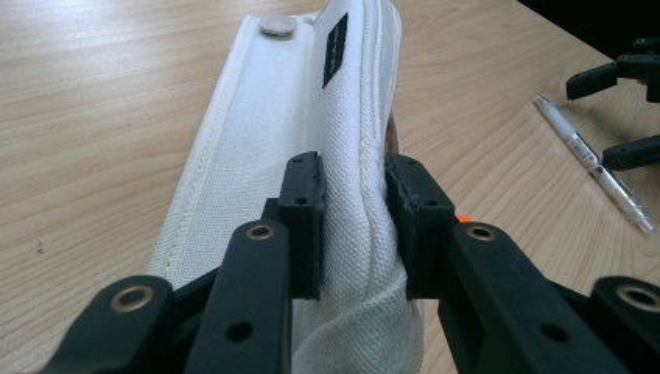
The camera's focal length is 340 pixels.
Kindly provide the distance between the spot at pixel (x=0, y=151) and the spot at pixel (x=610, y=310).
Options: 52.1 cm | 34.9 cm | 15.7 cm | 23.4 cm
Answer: 23.4 cm
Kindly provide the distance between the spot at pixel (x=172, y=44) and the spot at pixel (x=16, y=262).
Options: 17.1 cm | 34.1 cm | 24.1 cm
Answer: 17.1 cm
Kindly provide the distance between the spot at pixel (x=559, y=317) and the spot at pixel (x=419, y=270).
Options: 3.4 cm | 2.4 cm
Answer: 3.4 cm
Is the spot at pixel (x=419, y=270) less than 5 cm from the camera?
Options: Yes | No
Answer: No
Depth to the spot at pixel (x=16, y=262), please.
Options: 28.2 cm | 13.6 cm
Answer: 13.6 cm
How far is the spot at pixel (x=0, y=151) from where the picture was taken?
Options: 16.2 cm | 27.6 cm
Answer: 16.2 cm
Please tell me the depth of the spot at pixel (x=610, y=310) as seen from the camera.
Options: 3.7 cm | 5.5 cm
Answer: 5.5 cm
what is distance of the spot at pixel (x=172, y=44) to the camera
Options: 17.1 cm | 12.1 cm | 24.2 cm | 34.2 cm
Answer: 24.2 cm
